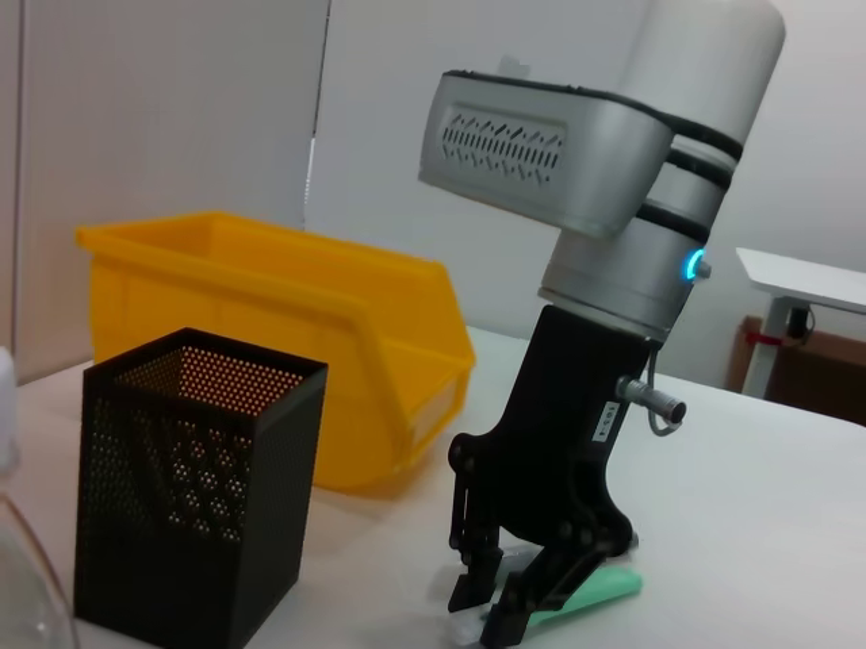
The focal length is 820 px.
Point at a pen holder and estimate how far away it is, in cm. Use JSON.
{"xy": [199, 422], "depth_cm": 30.1}
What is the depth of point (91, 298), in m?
0.488
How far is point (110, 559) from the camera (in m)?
0.326
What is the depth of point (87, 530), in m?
0.325
